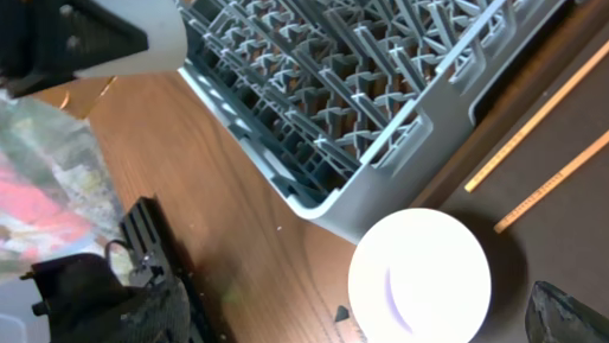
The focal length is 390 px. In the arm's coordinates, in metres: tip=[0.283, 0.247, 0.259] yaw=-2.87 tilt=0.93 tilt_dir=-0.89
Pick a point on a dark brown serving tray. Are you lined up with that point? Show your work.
Dark brown serving tray: pixel (562, 247)
Going straight down, the gripper lands at: (508, 327)
Offset right in the image: about 0.050 m
Offset up in the image: about 0.060 m
Image right, in the arm's axes = (cos(yaw), sin(yaw)) = (cos(-2.87), sin(-2.87)) = (-0.963, -0.268)
Image up, in the arm's axes = (-sin(yaw), cos(yaw)) = (0.268, -0.963)
Move = offset right * image right + offset up * image up = 0.050 * (-0.963, -0.268) + 0.060 * (0.268, -0.963) = (-0.032, -0.071) m
Target = tip + move = (0.283, 0.247) + (-0.032, -0.071) = (0.251, 0.176) m
Distance to move = sqrt((-0.032)^2 + (-0.071)^2) = 0.078 m
Lined up (within 0.02 m)? 0.078 >= 0.02, so no
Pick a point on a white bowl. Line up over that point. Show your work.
White bowl: pixel (420, 287)
Going straight down, the gripper lands at: (508, 327)
Offset right in the image: about -0.070 m
Offset up in the image: about 0.034 m
Image right, in the arm's axes = (cos(yaw), sin(yaw)) = (cos(-2.87), sin(-2.87)) = (-0.963, -0.268)
Image up, in the arm's axes = (-sin(yaw), cos(yaw)) = (0.268, -0.963)
Move = offset right * image right + offset up * image up = -0.070 * (-0.963, -0.268) + 0.034 * (0.268, -0.963) = (0.077, -0.014) m
Target = tip + move = (0.283, 0.247) + (0.077, -0.014) = (0.360, 0.233) m
Distance to move = sqrt(0.077^2 + (-0.014)^2) = 0.078 m
Already lined up (within 0.02 m)? 0.078 >= 0.02, so no
